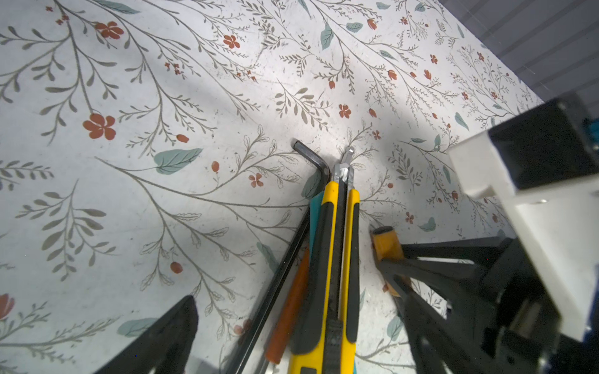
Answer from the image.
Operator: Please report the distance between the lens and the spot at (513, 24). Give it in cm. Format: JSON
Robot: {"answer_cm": 40.5}
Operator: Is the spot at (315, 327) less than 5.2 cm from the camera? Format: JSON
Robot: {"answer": false}
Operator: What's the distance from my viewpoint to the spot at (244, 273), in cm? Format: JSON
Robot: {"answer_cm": 15.6}
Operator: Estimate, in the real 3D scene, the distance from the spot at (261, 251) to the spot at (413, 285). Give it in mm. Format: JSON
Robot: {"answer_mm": 156}
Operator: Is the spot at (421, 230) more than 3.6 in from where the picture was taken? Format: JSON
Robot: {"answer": true}
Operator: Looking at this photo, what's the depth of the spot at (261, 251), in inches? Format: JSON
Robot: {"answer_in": 6.5}
